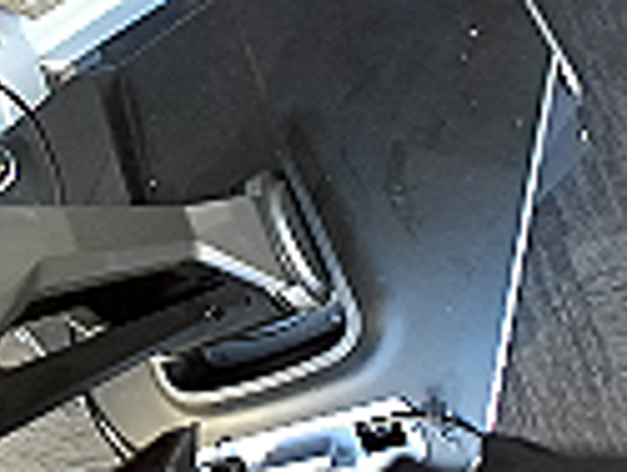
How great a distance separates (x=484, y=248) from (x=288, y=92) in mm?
230

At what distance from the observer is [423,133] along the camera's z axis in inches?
15.50

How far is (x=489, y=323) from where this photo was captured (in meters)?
0.372

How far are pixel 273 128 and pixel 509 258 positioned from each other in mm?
242

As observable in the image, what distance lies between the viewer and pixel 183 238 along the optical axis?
0.245 metres

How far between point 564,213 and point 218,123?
1.582 feet

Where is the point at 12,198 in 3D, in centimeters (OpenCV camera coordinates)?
(-39.1, -4.9, 52.8)

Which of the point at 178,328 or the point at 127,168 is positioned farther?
the point at 127,168

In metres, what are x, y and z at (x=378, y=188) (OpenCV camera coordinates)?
(0.057, -0.043, 0.402)

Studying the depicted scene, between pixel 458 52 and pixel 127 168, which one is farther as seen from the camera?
pixel 127 168

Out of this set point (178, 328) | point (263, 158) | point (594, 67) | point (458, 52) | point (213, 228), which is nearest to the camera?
point (178, 328)

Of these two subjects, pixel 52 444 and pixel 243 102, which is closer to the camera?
pixel 243 102

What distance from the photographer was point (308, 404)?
40.7 centimetres

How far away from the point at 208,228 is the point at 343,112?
20.5cm

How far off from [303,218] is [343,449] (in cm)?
21.0

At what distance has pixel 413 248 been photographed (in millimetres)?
391

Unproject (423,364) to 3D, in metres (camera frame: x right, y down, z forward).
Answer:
(0.092, 0.109, 0.383)

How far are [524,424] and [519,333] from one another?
13.2 centimetres

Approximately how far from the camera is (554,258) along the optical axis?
2.109ft

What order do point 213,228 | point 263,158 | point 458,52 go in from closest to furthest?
point 213,228, point 458,52, point 263,158

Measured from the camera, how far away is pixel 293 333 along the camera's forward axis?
0.454 metres

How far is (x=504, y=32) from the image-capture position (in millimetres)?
381

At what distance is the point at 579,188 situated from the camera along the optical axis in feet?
2.076
